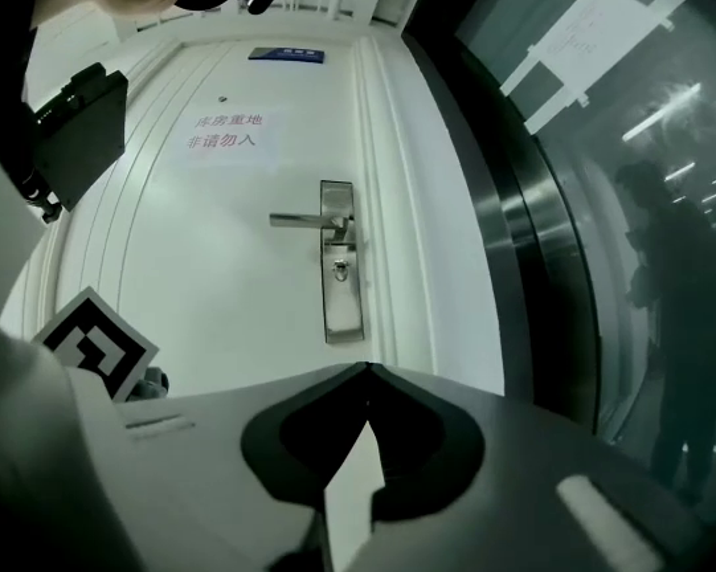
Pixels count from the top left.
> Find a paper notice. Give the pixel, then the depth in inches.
(228, 134), 14.5 inches
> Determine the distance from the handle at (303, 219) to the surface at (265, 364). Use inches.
10.1 inches.
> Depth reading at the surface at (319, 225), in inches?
12.8 inches.
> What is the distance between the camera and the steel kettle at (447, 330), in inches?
No steel kettle visible.
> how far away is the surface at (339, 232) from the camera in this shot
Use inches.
13.9 inches.
